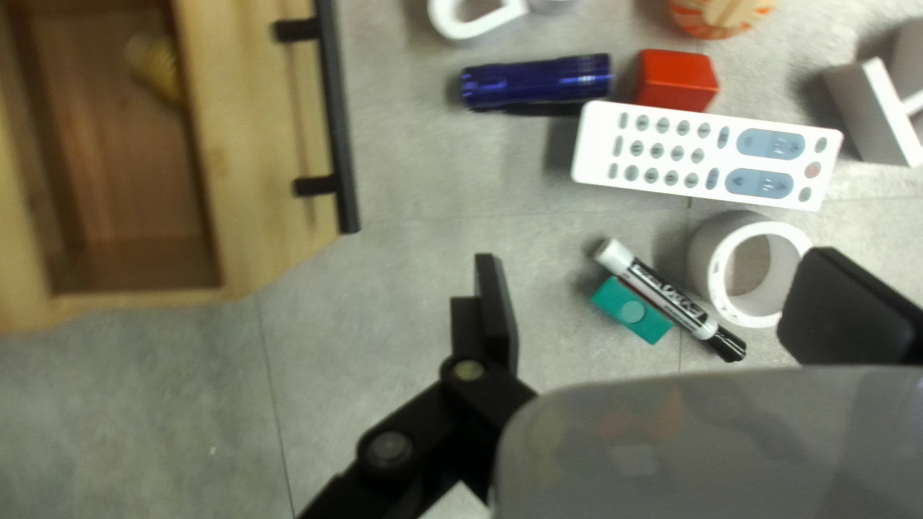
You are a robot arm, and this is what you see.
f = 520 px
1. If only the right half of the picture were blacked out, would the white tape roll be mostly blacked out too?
yes
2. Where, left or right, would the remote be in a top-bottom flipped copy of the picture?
right
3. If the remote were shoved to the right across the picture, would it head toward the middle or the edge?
the edge
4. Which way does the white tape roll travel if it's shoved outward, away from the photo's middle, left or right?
right
